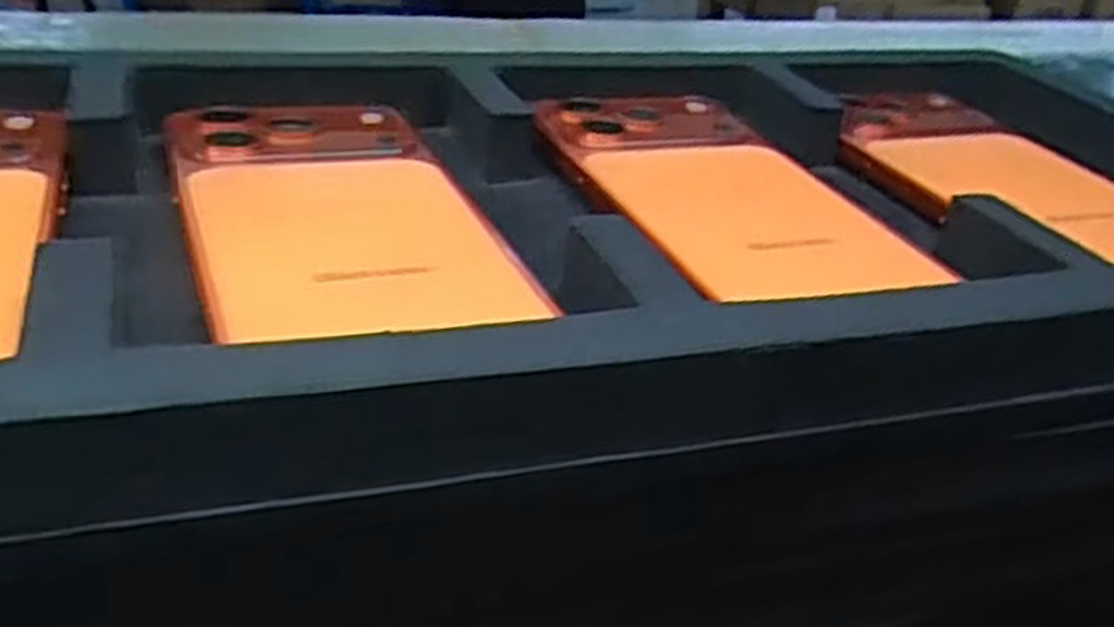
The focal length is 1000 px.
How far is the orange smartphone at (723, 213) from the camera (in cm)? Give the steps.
Edges: (537, 105), (958, 281)
True span parallel to the image plane ≈ 13.8 cm
Span in the image = √((958 − 537)² + (281 − 105)²) = 456 px
Depth = focal length × true span ÷ span in the image = 1000 × 13.8 ÷ 456 = 30.3 cm
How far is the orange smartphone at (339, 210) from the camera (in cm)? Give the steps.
Edges: (205, 325), (553, 300)
True span parallel to the image plane ≈ 9.3 cm
Span in the image = √((553 − 205)² + (325 − 300)²) = 349 px
Depth = focal length × true span ÷ span in the image = 1000 × 9.3 ÷ 349 = 26.6 cm
